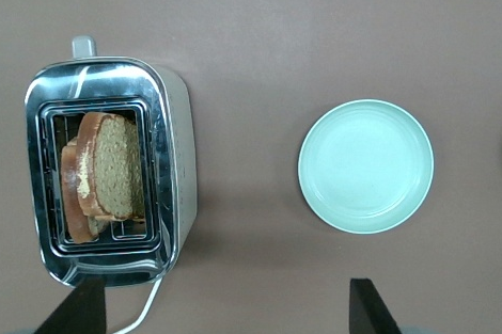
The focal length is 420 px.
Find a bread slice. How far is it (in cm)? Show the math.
Location: (107, 160)
Edges: (107, 113), (111, 218)
Size in pixels = sqrt((111 - 107)**2 + (218 - 113)**2) = 105 px
Physical size ~ 10.3 cm
Distance = focal length * physical size / size in pixels = 420 * 10.3 / 105 = 41.2 cm
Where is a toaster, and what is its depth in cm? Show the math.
Location: (136, 251)
Edges: (104, 57), (121, 285)
Size in pixels = sqrt((121 - 104)**2 + (285 - 57)**2) = 229 px
Physical size ~ 24.6 cm
Distance = focal length * physical size / size in pixels = 420 * 24.6 / 229 = 45.1 cm
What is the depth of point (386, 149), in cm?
61.9
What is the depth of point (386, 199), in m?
0.62
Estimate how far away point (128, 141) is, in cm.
45.3
